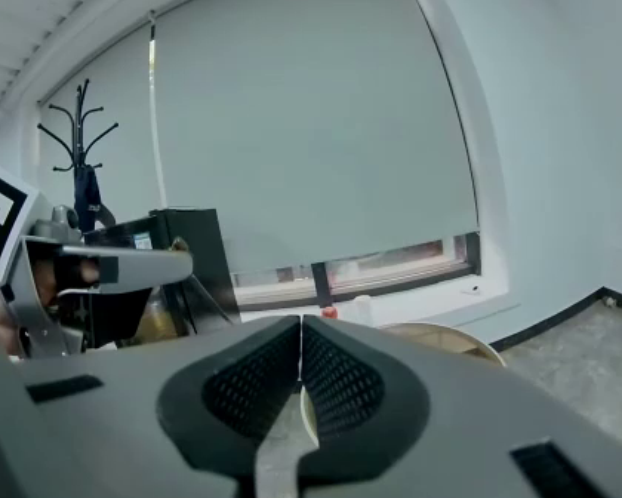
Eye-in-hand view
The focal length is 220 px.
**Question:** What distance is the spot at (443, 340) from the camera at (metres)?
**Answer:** 0.761

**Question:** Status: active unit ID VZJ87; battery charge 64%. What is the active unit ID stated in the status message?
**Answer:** The active unit ID is VZJ87.

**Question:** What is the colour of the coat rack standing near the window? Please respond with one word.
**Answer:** Black

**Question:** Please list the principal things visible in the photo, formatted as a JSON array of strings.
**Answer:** ["gripper", "coat rack", "window", "roller blind", "dark box-shaped cabinet", "wall", "floor"]

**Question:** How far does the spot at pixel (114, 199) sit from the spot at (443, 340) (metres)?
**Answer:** 1.934

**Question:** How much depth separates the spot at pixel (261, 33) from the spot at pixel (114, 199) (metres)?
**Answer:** 0.304

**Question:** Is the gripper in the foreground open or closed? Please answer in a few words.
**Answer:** The gripper is closed.

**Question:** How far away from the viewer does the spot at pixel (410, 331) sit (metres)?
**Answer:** 0.835

